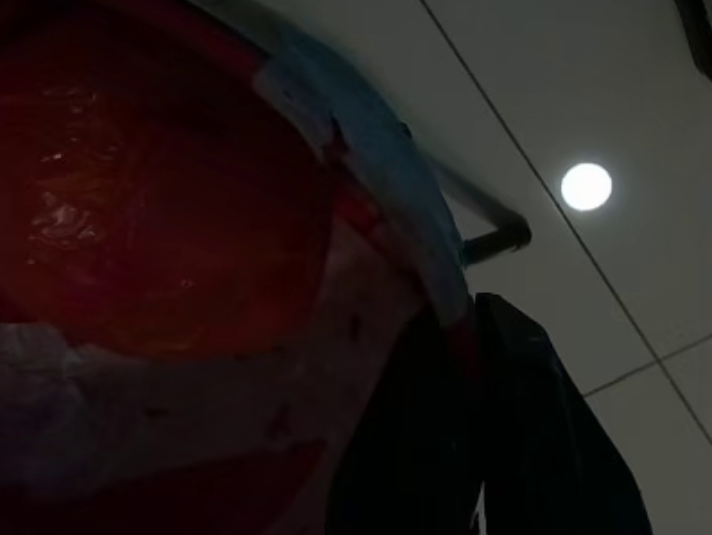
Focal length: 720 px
Prompt: hey which is further back, the red container at (106, 307) or pixel (619, 171)
Response: Pixel (619, 171).

Prompt: hey which is further back, pixel (178, 368) or pixel (106, 166)
Response: Pixel (178, 368).

Prompt: hey which is further back, pixel (474, 521) or pixel (36, 316)
Response: Pixel (36, 316).

Prompt: hey which is further back, pixel (427, 311) or pixel (178, 388)
Response: Pixel (178, 388).

Prompt: In the actual world, pixel (106, 166) is how far from the red container at (106, 307), in centimeters? No need to be exact.
Response: Approximately 3 cm.

